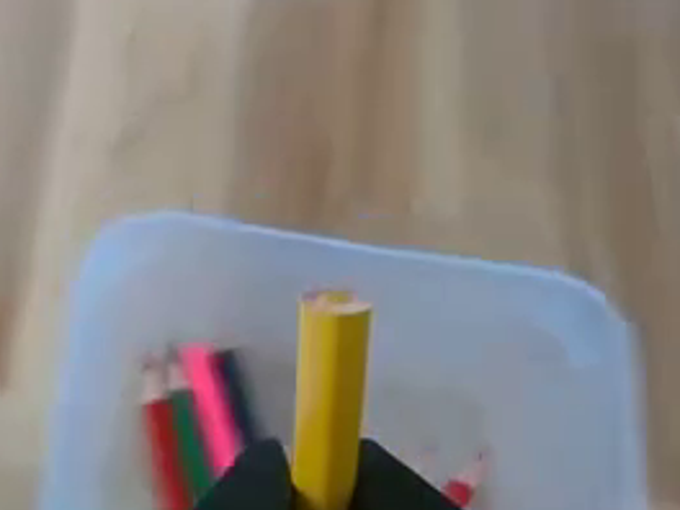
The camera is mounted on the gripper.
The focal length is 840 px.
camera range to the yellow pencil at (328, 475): 3.4 inches.
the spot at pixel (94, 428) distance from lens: 9.1 inches.
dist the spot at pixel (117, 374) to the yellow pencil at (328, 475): 6.6 inches.
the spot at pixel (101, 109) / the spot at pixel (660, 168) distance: 7.9 inches.
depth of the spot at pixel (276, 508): 3.1 inches.
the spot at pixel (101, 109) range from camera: 11.0 inches.
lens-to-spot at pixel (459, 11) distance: 13.2 inches.
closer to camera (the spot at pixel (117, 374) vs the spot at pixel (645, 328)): The spot at pixel (117, 374).
